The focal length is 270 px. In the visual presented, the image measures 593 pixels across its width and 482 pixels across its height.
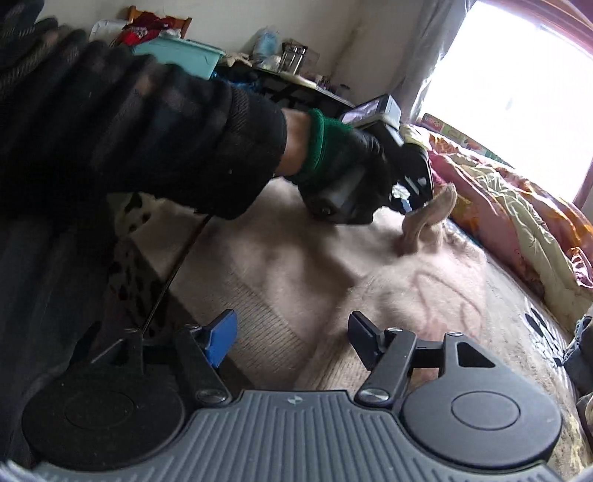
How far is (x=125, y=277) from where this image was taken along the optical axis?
237 mm

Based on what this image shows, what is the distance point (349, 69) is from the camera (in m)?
1.970

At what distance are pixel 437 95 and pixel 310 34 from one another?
3.565 feet

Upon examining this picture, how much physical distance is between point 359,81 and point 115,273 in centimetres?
232.0

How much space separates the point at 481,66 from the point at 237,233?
2179 mm

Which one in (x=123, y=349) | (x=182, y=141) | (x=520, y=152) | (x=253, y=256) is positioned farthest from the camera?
(x=520, y=152)

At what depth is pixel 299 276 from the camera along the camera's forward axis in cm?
21.4

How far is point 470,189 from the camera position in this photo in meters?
0.768

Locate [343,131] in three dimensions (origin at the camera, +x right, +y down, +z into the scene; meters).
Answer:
(0.046, -0.107, 0.232)

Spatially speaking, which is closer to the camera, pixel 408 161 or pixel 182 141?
pixel 182 141

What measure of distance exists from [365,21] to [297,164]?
2.555 meters

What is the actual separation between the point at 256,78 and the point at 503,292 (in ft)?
4.975

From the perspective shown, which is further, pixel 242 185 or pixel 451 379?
pixel 242 185

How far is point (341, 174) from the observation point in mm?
245

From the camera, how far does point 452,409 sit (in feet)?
0.154

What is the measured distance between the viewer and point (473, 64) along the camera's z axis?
4.322ft

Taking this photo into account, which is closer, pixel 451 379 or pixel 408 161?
pixel 451 379

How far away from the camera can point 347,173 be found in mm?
246

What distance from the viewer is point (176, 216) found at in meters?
0.219

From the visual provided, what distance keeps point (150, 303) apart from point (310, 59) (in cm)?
221.1

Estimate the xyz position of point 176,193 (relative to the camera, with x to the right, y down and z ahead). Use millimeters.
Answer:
(-80, -39, 177)

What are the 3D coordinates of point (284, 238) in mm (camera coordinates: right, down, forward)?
(-7, -10, 246)

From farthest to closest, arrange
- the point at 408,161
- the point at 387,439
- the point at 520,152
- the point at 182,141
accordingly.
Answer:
the point at 520,152, the point at 408,161, the point at 182,141, the point at 387,439
